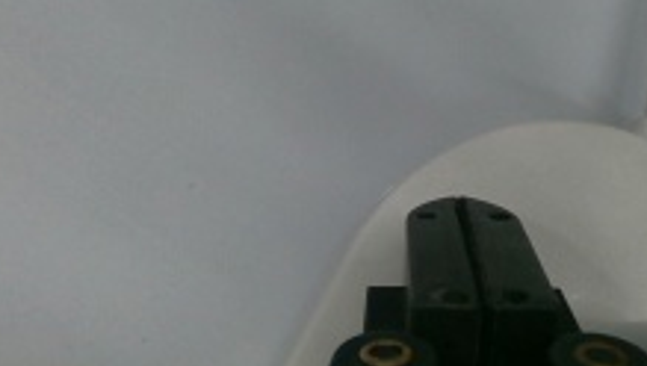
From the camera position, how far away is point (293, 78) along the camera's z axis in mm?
151

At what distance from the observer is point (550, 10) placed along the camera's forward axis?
0.531 feet

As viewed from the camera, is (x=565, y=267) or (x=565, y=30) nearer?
(x=565, y=267)

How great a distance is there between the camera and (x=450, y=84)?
154 millimetres

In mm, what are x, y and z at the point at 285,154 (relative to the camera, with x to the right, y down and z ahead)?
(-8, -6, 146)

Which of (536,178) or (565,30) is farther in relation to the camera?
(565,30)

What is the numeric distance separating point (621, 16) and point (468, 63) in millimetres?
46

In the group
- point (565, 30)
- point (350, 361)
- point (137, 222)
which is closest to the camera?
point (350, 361)

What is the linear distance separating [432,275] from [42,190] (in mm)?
92

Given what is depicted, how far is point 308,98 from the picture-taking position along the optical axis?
15.0 centimetres

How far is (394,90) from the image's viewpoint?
15.2 centimetres

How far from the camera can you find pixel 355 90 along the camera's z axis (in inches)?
5.96

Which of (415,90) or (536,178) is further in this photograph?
(415,90)

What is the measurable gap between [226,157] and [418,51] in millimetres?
52

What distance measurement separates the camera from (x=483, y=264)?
8.6 centimetres

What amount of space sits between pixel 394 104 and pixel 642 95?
2.60 inches

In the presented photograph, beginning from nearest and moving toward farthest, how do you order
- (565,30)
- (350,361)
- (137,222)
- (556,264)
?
(350,361) → (556,264) → (137,222) → (565,30)

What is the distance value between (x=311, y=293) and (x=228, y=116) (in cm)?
4.4

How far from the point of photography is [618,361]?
69mm

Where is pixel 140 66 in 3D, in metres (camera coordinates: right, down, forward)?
(-0.040, -0.026, 0.148)

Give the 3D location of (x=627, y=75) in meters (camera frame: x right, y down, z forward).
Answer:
(0.079, -0.028, 0.160)

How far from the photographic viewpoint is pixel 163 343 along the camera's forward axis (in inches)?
5.31
